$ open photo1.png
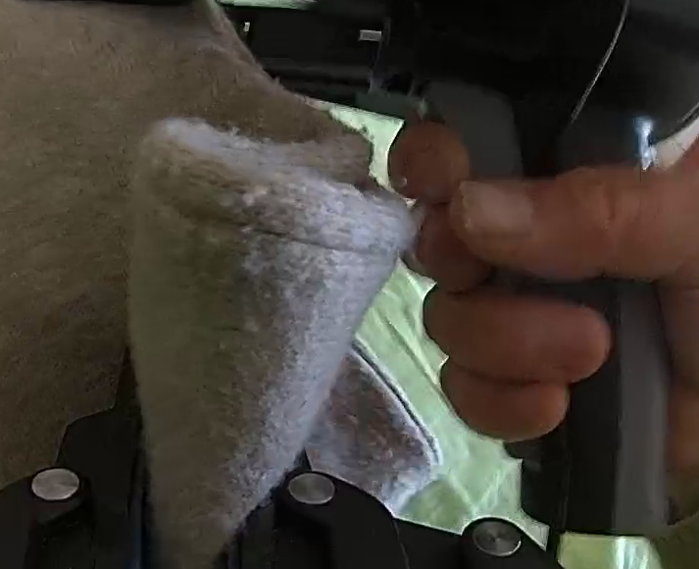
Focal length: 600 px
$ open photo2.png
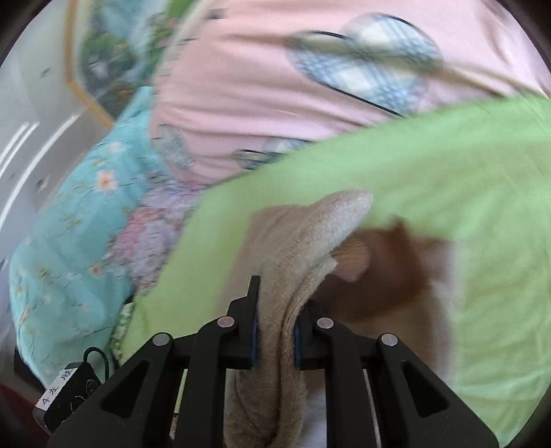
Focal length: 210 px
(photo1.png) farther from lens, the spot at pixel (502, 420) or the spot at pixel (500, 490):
the spot at pixel (500, 490)
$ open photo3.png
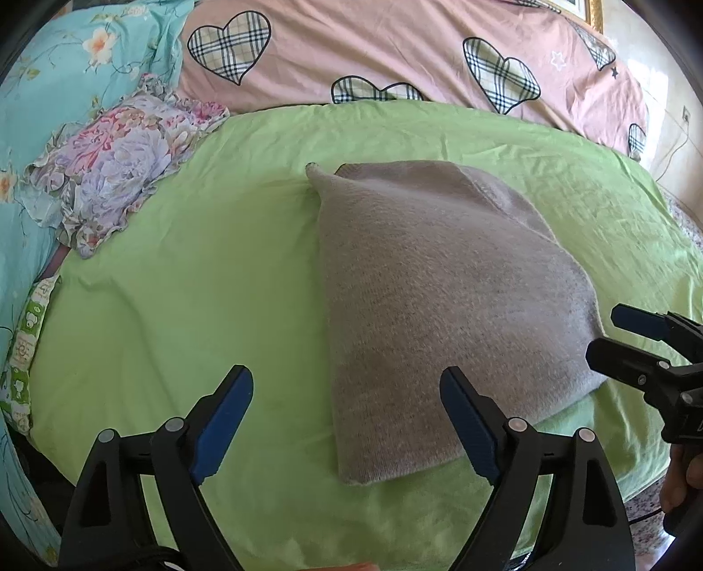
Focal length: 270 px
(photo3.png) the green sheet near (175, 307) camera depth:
21.3 centimeters
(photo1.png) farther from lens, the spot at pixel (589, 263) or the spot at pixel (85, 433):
the spot at pixel (589, 263)
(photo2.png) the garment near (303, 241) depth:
10.7 centimeters
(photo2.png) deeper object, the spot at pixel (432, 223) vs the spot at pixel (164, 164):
the spot at pixel (164, 164)
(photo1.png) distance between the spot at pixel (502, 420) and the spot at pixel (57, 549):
8.8 centimeters
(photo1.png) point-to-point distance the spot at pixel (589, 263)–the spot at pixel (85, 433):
9.4 centimeters
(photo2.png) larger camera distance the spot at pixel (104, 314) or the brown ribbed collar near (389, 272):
the spot at pixel (104, 314)
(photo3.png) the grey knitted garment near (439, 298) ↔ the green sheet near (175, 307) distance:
22.0 centimeters
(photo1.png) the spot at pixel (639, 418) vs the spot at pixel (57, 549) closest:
the spot at pixel (57, 549)
